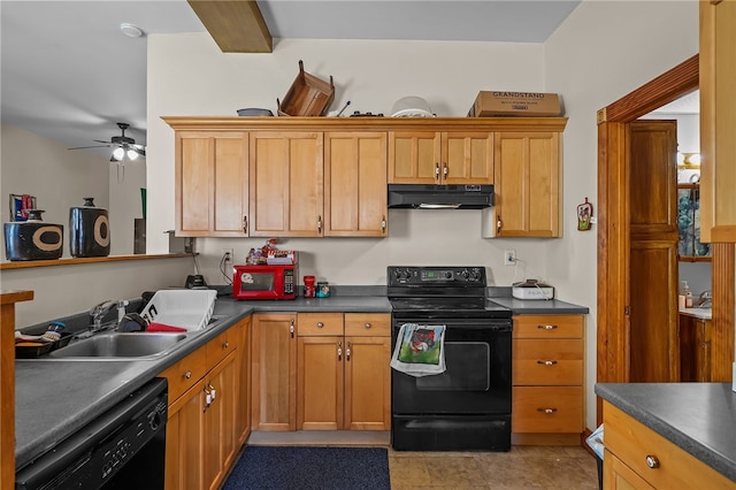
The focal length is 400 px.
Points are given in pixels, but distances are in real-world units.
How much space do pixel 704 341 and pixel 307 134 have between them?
3.20m

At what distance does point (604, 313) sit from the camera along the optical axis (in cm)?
237

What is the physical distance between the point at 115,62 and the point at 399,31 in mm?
2506

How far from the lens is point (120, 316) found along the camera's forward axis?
2.07 metres

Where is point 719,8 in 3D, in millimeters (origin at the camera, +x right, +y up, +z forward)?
(978, 658, 1119)

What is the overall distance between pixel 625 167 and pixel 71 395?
2745 mm

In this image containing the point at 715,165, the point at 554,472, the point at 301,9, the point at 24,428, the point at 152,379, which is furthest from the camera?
the point at 301,9

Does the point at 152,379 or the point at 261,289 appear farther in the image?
the point at 261,289

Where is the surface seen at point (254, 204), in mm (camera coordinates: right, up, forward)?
(-802, 289, 2844)

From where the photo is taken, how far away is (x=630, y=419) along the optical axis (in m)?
1.12

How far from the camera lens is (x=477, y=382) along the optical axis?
250 centimetres

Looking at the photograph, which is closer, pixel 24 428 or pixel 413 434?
pixel 24 428

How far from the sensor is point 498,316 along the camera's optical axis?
253cm

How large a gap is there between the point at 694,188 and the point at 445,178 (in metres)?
2.25

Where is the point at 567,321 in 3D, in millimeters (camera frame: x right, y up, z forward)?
(1279, -490, 2576)

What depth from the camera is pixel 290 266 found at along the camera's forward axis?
2863 mm

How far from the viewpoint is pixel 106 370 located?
4.28ft

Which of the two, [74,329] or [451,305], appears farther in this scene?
[451,305]

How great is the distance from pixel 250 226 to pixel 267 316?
684 mm

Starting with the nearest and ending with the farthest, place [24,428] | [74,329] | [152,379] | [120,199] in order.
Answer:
1. [24,428]
2. [152,379]
3. [74,329]
4. [120,199]

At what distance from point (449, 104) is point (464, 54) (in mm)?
414

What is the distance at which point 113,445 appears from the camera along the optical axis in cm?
107

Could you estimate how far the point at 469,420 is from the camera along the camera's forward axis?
8.23 feet
